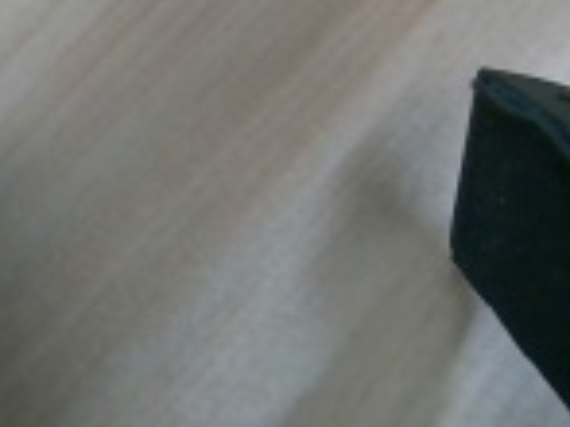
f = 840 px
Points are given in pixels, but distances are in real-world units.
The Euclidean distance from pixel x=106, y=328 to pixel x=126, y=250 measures 10 mm.
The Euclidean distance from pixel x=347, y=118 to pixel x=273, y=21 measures 17 mm.
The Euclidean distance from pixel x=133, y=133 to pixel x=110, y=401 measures 33 mm.
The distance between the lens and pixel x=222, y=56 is 112 mm.
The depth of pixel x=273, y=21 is 115 mm.
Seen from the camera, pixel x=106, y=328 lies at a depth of 99 mm.
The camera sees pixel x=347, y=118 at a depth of 113 mm.
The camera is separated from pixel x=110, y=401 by 96 mm.
